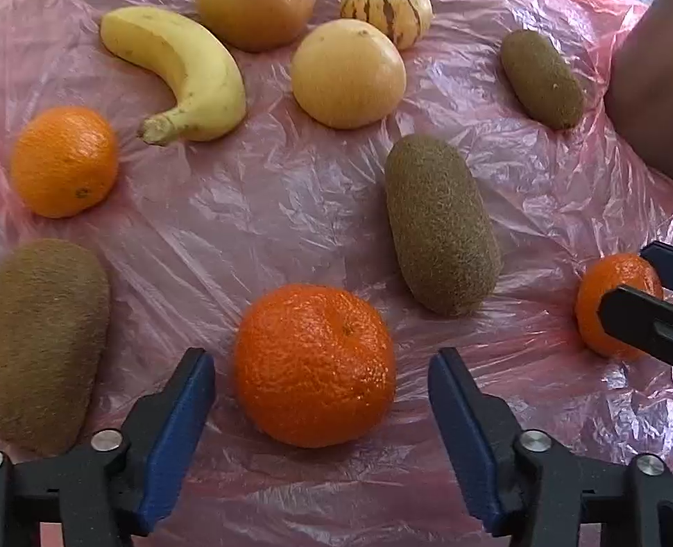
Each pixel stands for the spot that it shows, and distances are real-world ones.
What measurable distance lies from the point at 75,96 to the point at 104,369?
128 mm

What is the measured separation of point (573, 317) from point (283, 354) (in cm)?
12.4

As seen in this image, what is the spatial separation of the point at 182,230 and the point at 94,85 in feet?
0.318

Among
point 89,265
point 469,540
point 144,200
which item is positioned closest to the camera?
point 469,540

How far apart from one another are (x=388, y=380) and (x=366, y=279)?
46 millimetres

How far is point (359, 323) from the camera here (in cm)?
11.3

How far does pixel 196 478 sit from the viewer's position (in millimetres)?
98

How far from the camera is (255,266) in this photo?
0.448 ft

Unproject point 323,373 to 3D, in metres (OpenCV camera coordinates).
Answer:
(-0.003, 0.025, 0.103)

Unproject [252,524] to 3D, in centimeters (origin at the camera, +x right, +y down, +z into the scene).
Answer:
(-2.0, 6.3, 9.3)

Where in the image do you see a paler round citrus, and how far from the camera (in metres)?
[347, 75], 0.163 metres

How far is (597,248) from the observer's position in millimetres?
167

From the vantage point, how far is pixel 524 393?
0.127 metres

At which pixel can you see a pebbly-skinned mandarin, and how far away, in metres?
[315,365], 0.103 metres

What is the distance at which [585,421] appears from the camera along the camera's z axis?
0.403ft

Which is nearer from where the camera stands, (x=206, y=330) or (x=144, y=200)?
(x=206, y=330)

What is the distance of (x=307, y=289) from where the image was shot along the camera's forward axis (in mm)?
117

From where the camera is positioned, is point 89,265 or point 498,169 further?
point 498,169

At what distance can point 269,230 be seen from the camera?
0.472ft
